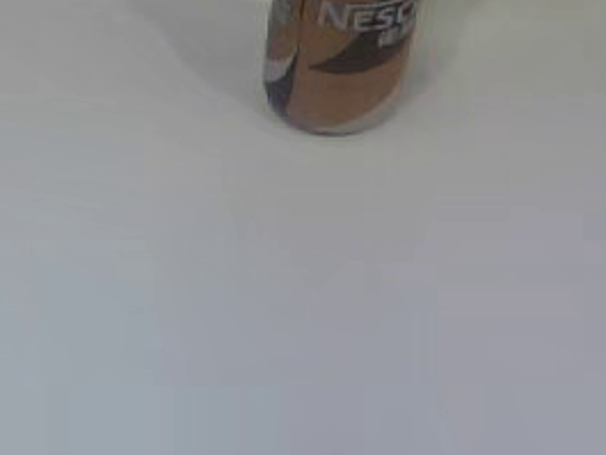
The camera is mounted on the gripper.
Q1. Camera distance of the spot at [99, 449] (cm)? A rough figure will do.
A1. 38 centimetres.

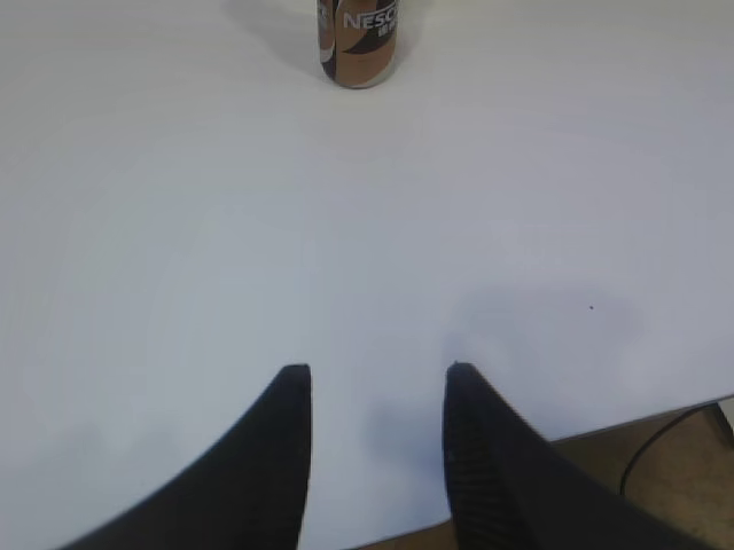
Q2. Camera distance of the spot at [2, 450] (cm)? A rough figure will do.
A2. 31 centimetres.

